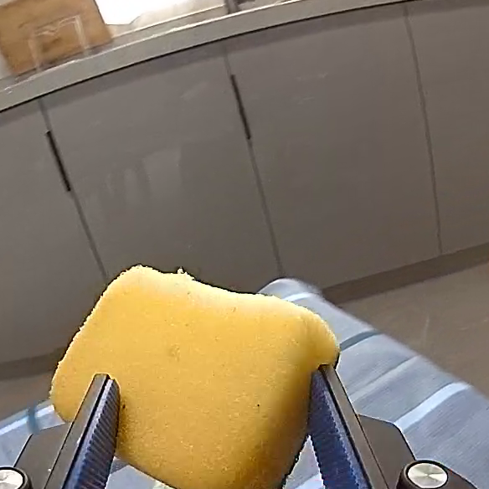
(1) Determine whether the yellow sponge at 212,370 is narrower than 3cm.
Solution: no
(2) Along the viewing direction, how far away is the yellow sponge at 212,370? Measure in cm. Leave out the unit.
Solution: 11.4
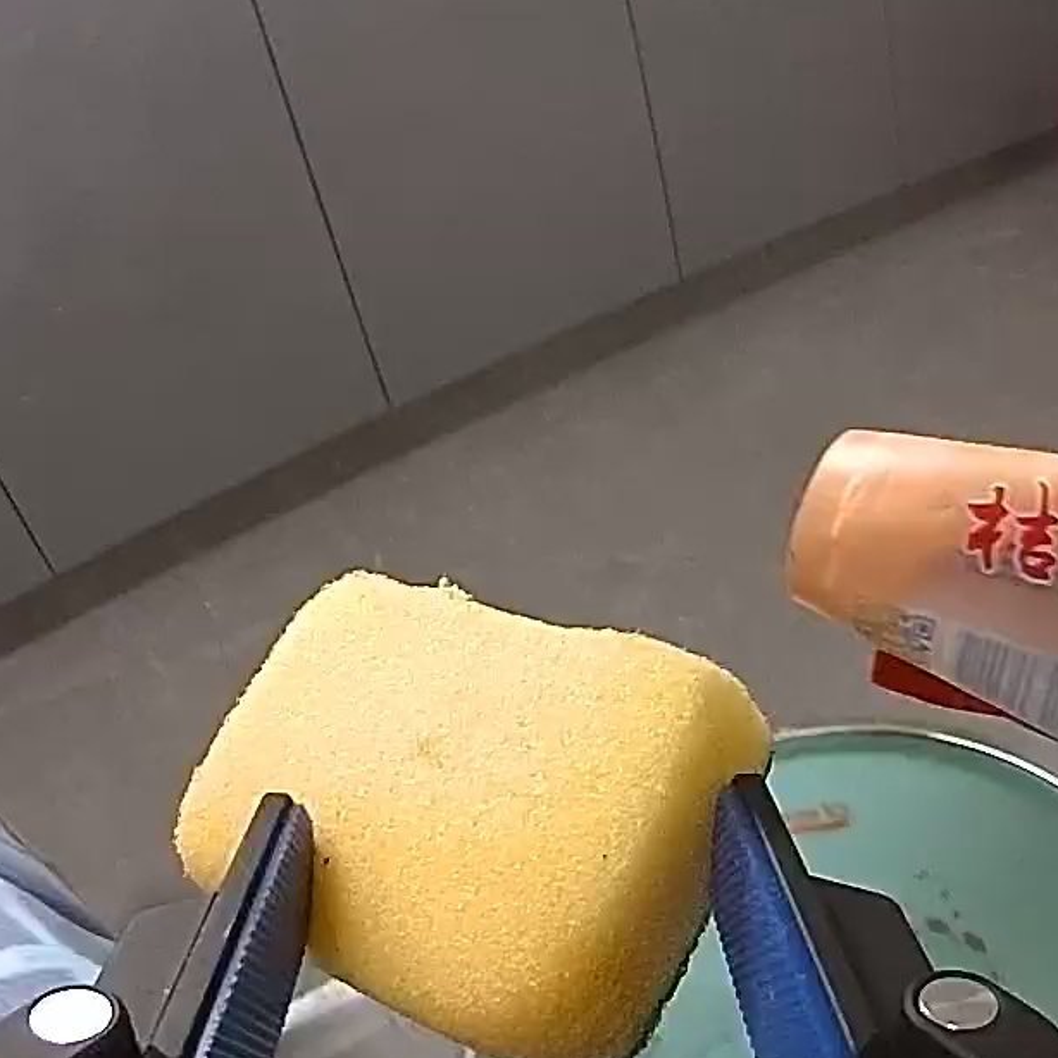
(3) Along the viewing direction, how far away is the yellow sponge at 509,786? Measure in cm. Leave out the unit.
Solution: 11.5
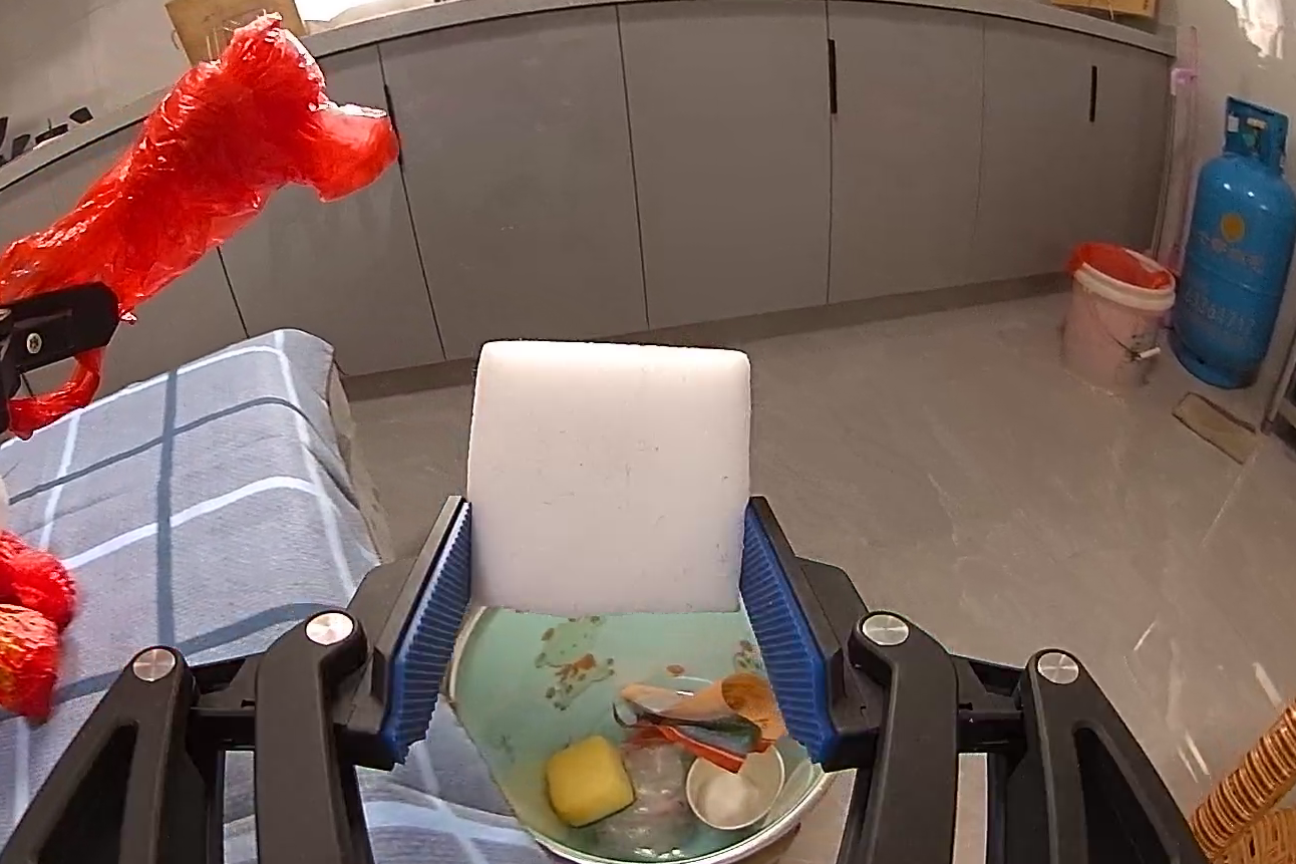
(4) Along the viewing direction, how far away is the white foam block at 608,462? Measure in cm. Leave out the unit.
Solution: 11.6
